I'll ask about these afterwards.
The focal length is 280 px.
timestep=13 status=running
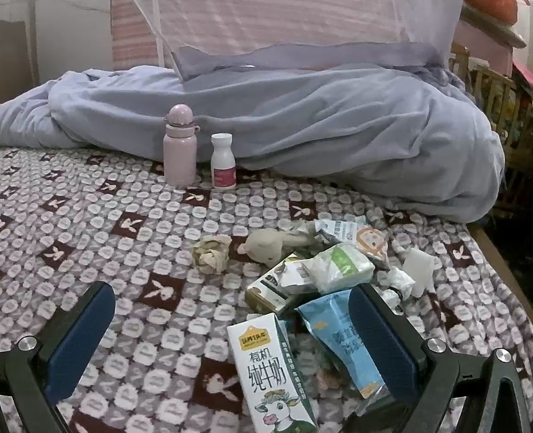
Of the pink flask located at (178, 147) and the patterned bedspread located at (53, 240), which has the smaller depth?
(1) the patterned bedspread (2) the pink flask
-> (1) the patterned bedspread
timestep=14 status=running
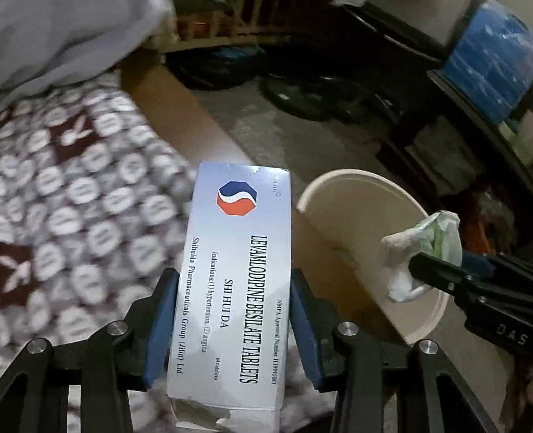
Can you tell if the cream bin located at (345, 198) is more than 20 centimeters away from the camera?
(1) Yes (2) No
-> (1) Yes
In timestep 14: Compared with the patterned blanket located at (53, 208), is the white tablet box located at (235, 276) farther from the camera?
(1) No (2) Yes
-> (1) No
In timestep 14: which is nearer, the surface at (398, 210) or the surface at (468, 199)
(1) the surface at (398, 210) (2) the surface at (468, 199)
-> (1) the surface at (398, 210)
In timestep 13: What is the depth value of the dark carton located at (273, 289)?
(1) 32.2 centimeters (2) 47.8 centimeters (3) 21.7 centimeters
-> (1) 32.2 centimeters
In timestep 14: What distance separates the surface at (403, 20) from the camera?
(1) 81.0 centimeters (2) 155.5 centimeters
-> (1) 81.0 centimeters
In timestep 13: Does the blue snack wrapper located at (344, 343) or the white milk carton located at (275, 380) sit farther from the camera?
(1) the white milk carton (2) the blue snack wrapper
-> (2) the blue snack wrapper
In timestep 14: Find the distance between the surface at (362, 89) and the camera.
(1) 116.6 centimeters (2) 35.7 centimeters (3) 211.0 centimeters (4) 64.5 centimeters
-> (1) 116.6 centimeters
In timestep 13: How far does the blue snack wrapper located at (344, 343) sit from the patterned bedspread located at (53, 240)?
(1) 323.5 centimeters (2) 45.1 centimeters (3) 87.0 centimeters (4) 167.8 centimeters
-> (2) 45.1 centimeters
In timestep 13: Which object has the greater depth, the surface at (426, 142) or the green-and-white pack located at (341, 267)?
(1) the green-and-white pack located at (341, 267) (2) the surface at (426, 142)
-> (2) the surface at (426, 142)
